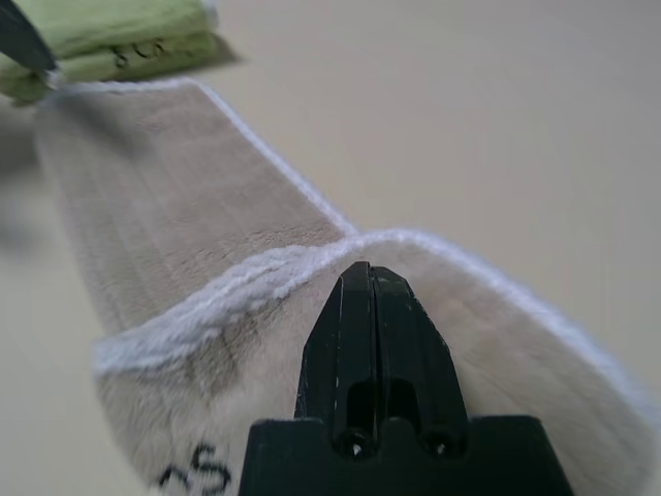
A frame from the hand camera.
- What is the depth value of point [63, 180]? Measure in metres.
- approx. 0.231 metres
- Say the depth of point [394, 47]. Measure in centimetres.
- approx. 35.4 centimetres
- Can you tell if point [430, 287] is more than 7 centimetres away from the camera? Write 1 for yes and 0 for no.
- 1
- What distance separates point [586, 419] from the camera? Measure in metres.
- approx. 0.125 metres
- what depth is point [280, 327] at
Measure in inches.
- approx. 5.7 inches
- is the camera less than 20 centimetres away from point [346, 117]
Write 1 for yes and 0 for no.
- 0
